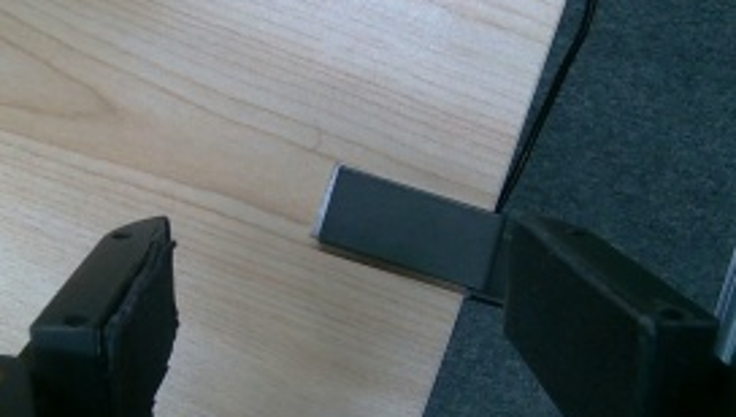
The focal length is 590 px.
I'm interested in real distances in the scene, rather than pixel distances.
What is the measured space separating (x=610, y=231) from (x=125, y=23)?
2.679 feet

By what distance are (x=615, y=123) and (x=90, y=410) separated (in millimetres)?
897

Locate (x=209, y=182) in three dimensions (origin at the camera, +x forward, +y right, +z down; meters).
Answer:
(0.146, -0.040, -0.007)

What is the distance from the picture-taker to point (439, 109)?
156mm

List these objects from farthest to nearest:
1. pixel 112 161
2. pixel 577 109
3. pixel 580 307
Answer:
pixel 577 109
pixel 112 161
pixel 580 307

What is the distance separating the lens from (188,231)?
0.144 metres

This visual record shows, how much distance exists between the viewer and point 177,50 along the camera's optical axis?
14.7 cm

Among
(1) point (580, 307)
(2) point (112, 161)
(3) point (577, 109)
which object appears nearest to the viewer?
(1) point (580, 307)

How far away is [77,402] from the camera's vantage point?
0.065 meters

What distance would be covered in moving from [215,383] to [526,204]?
75.2 centimetres

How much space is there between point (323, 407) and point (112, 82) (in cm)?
9.8

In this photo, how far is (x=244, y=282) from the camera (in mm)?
145

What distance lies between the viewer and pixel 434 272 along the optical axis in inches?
5.93

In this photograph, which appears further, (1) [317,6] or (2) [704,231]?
(2) [704,231]

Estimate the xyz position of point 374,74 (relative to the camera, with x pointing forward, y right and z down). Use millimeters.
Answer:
(154, 1, -35)

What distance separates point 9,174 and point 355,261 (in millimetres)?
91

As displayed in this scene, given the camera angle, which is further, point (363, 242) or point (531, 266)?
point (363, 242)

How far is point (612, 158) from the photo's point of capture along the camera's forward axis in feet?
2.837

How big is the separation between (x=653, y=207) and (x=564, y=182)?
127mm

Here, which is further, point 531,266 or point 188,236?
point 188,236

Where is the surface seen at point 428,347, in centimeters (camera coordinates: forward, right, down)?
(15.1, 1.5, 3.5)

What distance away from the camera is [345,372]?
0.483ft

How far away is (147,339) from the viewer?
8.0cm
